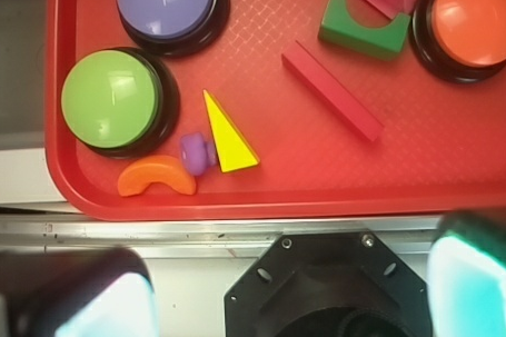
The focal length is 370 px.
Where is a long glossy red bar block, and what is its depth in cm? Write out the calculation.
Location: (330, 91)
Endpoints: (287, 50), (378, 138)
Apparent size = sqrt((378 - 287)^2 + (138 - 50)^2) = 127 px
Actual size ≈ 9.0 cm
Distance from the camera = focal length * actual size / apparent size = 370 * 9.0 / 127 = 26.2 cm
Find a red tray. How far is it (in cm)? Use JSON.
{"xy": [494, 159], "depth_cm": 28.6}
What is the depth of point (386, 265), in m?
0.261
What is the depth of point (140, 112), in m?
0.259
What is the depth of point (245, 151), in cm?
25.8
